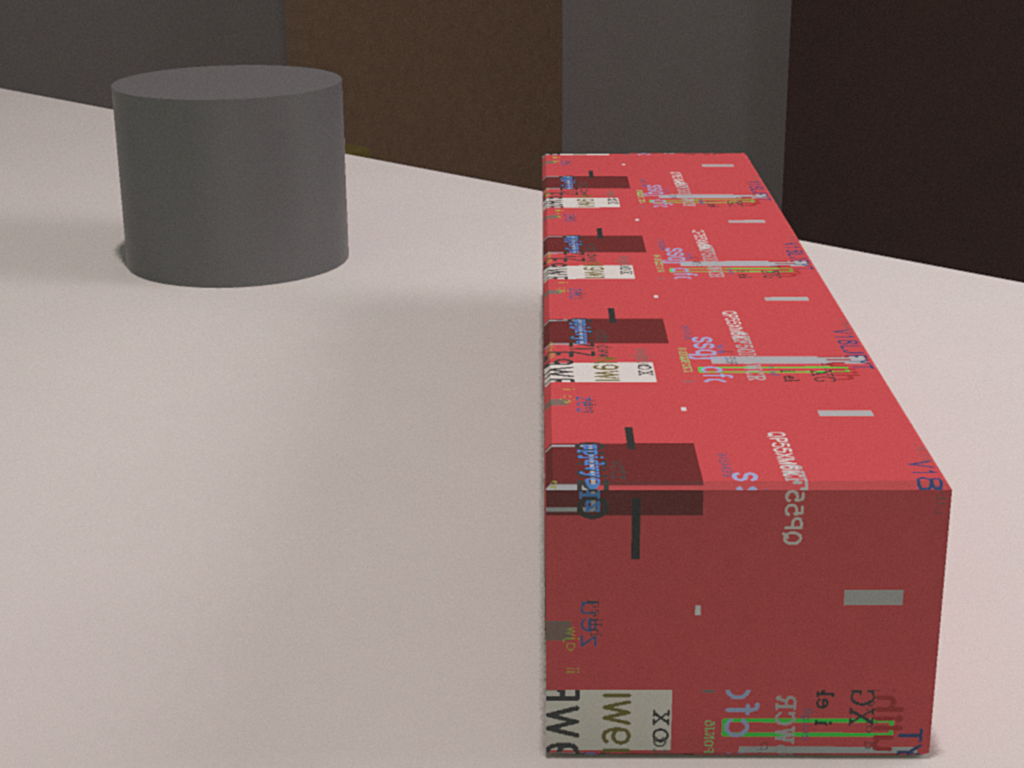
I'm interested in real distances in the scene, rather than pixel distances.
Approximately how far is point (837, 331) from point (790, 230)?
62 mm

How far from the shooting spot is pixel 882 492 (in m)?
0.186

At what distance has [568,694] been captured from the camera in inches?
7.70

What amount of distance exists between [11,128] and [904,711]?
494 millimetres

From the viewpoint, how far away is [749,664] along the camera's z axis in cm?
19.4

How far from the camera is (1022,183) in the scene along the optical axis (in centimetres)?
249.2

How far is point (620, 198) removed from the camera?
32.6cm

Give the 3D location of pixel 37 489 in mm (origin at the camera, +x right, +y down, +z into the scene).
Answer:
(-81, 18, 280)

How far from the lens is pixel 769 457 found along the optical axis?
194mm

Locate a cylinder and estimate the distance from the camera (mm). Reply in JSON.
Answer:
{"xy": [232, 174], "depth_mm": 390}

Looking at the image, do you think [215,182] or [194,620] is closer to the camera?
[194,620]

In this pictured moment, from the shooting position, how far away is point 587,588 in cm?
19.1

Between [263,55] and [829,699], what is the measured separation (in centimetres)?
311.5

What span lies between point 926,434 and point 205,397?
13.9 cm

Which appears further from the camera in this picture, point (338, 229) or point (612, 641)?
point (338, 229)

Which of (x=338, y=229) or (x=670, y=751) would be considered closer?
(x=670, y=751)

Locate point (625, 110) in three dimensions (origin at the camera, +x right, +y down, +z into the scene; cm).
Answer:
(21.9, -52.8, 314.8)

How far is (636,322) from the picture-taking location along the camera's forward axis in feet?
0.807
